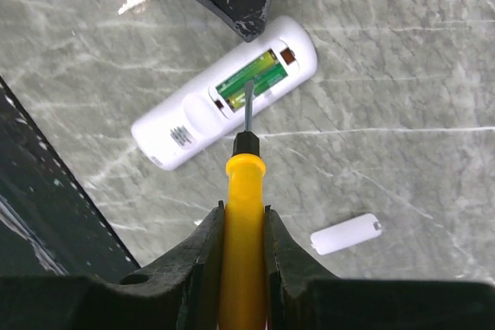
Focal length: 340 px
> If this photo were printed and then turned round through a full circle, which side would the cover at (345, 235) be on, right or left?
right
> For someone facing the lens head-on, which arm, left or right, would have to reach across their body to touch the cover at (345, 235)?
right
